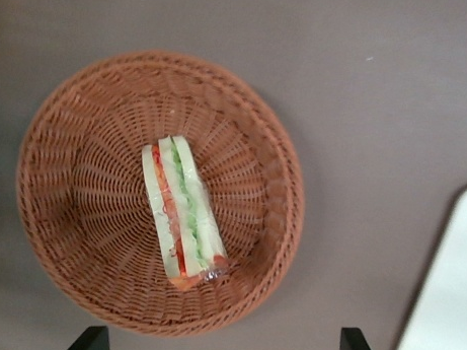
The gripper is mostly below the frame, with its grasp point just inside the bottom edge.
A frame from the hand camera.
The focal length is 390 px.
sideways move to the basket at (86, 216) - left: 18.2 cm
